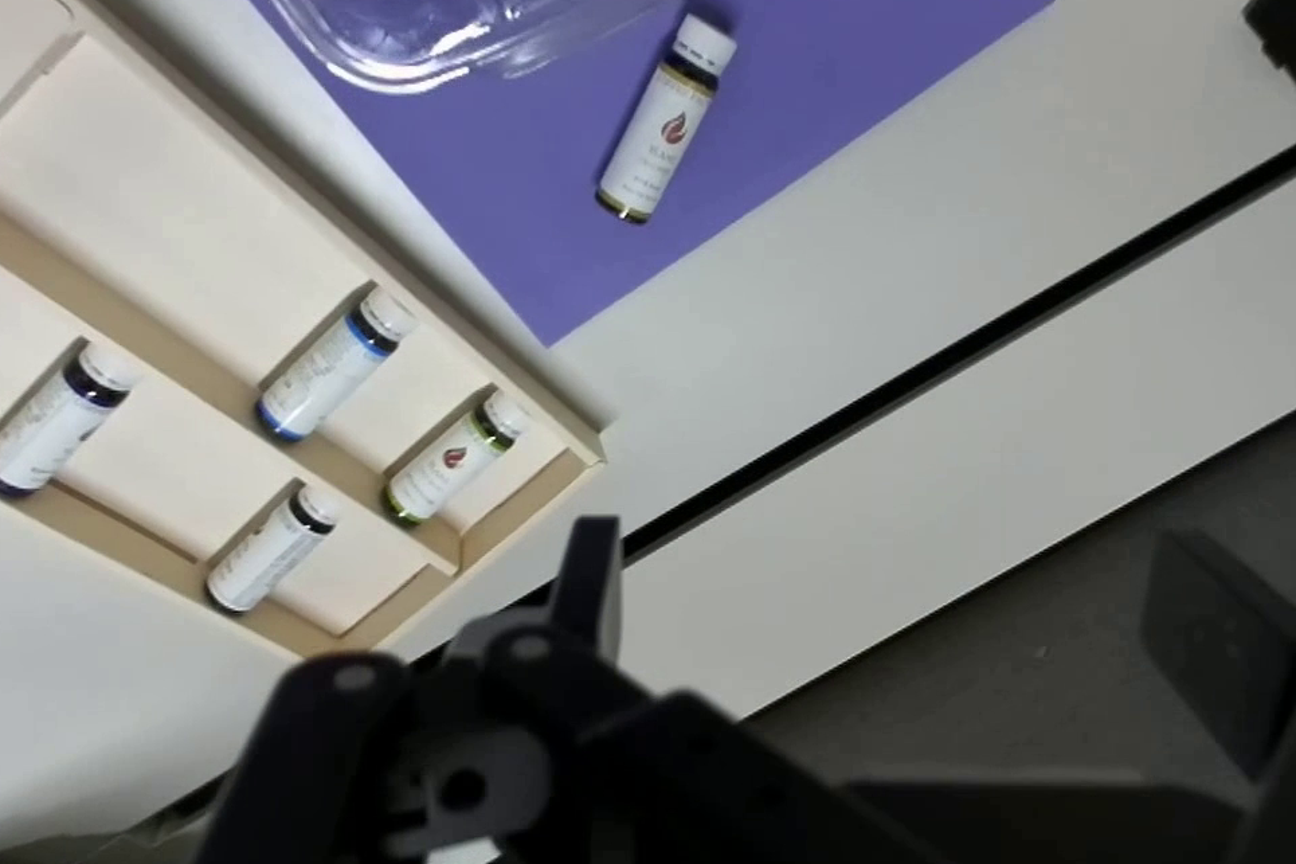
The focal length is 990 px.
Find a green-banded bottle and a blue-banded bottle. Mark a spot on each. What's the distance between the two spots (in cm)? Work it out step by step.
Green-banded bottle: pixel (457, 457), depth ≈ 42.7 cm
Blue-banded bottle: pixel (329, 368), depth ≈ 39.0 cm
Gap across the image ≈ 5.4 cm
Depth gap = 42.7 - 39.0 = 3.7 cm
Total distance = √(gap across the image² + depth gap²) = √(5.4² + 3.7²) = 6.5 cm
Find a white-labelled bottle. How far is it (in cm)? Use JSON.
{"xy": [266, 548], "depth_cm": 43.1}
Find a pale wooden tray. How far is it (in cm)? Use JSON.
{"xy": [184, 347], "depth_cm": 39.1}
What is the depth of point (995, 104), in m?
0.42
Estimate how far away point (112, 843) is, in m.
0.53
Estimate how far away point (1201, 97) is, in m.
0.45
